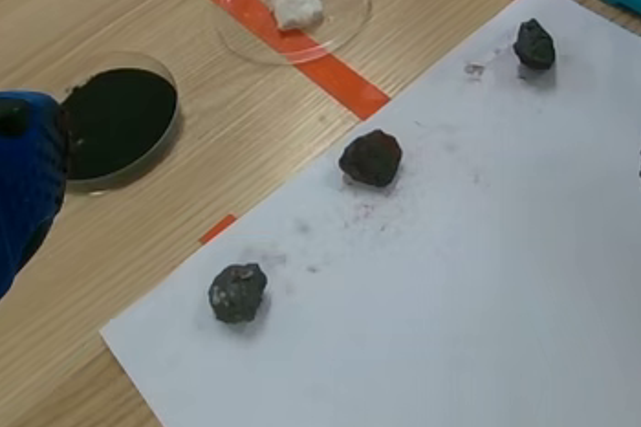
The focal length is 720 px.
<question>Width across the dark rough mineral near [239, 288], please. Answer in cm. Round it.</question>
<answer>2 cm</answer>
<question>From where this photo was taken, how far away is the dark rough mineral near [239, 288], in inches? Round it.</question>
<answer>12 in</answer>
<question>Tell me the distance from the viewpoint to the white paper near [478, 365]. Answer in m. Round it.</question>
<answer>0.28 m</answer>
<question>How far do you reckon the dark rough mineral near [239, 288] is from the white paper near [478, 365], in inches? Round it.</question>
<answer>4 in</answer>
